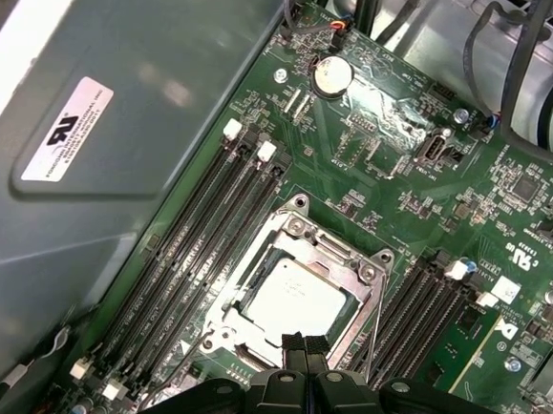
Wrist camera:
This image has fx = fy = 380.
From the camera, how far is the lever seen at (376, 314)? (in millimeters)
206 millimeters

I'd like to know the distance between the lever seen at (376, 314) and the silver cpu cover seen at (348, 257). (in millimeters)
36 millimeters

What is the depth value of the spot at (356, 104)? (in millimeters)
204 millimeters

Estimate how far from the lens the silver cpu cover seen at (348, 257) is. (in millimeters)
201 millimeters

